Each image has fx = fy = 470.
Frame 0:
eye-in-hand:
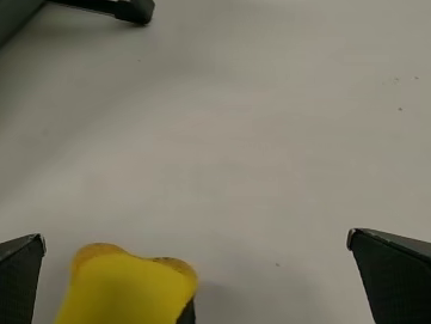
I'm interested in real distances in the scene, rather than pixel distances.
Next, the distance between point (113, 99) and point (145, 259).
3.6 inches
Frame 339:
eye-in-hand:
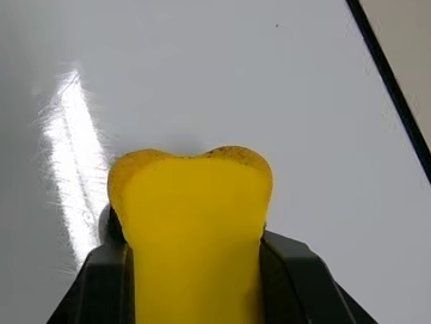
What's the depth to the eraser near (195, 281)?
3.5 inches
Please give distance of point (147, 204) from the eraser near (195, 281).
0.7 inches
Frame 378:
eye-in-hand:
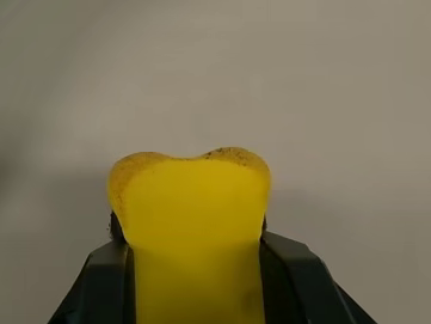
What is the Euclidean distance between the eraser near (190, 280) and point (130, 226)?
0.6 inches
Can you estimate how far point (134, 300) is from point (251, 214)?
1.1 inches
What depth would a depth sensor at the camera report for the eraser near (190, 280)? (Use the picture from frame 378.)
3.4 inches
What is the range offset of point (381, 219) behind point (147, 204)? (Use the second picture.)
1.4 inches
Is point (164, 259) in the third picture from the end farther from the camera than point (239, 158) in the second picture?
yes
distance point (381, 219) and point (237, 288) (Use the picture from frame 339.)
2.2 inches
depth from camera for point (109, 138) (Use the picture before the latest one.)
4.5 inches
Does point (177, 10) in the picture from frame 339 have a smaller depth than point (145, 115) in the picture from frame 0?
yes
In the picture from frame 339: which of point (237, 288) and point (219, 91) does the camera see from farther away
point (219, 91)
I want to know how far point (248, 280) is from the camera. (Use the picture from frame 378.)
3.5 inches
